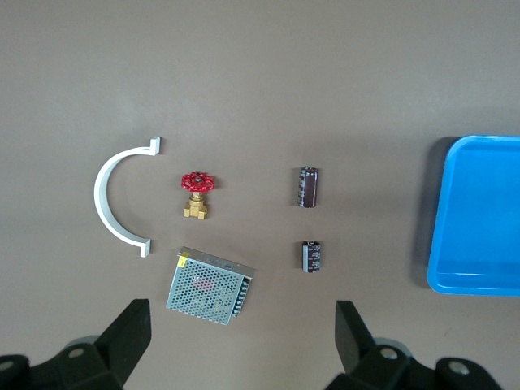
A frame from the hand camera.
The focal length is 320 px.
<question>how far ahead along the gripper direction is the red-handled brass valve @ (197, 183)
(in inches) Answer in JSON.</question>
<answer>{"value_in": 12.9}</answer>
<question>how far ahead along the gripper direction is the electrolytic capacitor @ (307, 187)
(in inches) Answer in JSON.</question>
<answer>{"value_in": 13.2}</answer>
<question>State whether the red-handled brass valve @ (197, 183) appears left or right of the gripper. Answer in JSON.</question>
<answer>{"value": "left"}</answer>
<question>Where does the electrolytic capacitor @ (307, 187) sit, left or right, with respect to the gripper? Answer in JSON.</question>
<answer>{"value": "right"}</answer>
